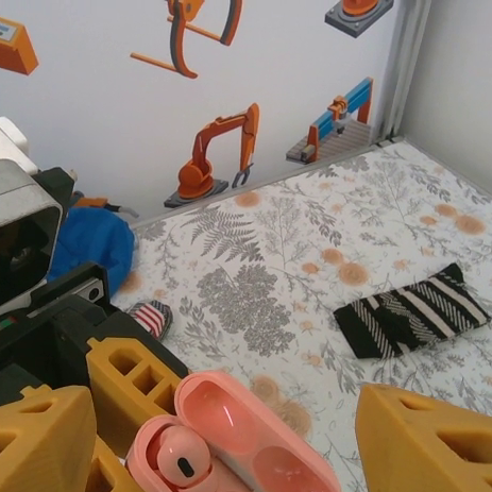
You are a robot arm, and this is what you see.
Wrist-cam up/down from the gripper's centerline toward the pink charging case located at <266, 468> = down
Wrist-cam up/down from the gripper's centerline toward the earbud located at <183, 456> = down
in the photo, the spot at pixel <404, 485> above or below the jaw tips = below
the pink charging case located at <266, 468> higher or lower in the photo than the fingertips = lower
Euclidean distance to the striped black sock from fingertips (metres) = 0.443
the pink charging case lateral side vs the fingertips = right
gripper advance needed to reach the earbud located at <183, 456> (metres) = 0.017
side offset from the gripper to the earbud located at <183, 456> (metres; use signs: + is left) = +0.013
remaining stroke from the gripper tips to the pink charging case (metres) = 0.015
